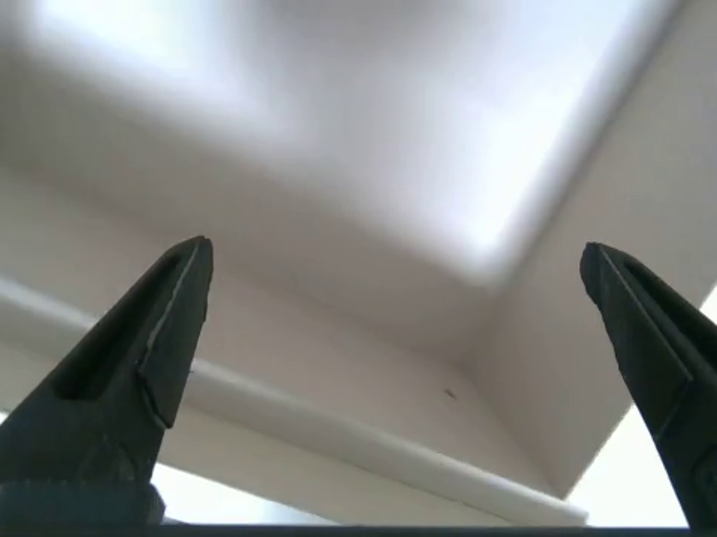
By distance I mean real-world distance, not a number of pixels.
The distance of the spot at pixel (120, 410) from the spot at pixel (590, 470) is about twenty-one centimetres.
The z-distance from the camera to the spot at pixel (557, 127) is thirty-one centimetres.
The camera is separated from the spot at pixel (590, 470) by twenty-two centimetres.
The straight-line distance between the spot at pixel (338, 27) and the spot at pixel (51, 221) is eighteen centimetres.
The segment joining the spot at pixel (421, 400) and the spot at pixel (557, 127) has a length of nineteen centimetres.
Of the spot at pixel (338, 27) and the spot at pixel (120, 410), the one in front from the camera's view is the spot at pixel (120, 410).
In camera coordinates, the spot at pixel (421, 400) has a depth of twenty-six centimetres.
